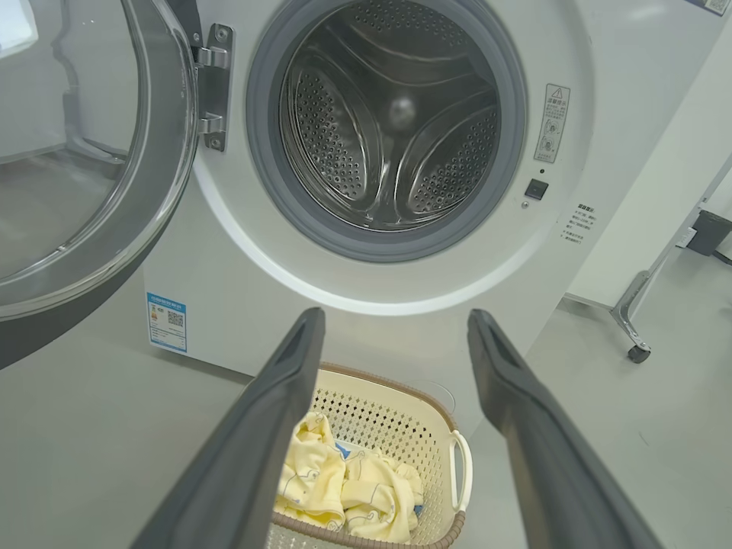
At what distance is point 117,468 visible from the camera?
1.690 ft

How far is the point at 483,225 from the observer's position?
478 mm

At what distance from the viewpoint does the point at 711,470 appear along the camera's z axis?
78.0cm

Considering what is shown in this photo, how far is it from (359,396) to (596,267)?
952mm

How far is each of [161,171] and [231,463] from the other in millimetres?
350

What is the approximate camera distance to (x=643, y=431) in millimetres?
837

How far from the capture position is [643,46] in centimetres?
34.0

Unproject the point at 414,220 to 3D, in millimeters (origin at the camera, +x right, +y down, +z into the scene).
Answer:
(67, -74, 517)

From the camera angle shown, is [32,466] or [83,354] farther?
[83,354]

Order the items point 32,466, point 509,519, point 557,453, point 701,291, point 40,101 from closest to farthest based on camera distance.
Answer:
point 557,453 < point 40,101 < point 32,466 < point 509,519 < point 701,291

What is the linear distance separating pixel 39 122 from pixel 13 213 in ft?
0.234

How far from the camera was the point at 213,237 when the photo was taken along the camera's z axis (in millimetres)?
533

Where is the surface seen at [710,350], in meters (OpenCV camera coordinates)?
(1.280, 0.285, 1.292)

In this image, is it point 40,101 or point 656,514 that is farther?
point 656,514

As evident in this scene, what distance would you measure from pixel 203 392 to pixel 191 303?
157 millimetres

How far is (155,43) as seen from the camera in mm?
317

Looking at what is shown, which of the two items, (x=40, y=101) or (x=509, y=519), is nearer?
(x=40, y=101)

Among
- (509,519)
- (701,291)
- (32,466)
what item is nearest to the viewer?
(32,466)

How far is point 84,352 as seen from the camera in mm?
652

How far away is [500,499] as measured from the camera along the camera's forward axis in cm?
61.0

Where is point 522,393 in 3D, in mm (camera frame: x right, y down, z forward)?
(33, 25, 77)

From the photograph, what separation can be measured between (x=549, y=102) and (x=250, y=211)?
15.53 inches

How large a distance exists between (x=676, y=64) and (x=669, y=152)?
810 millimetres
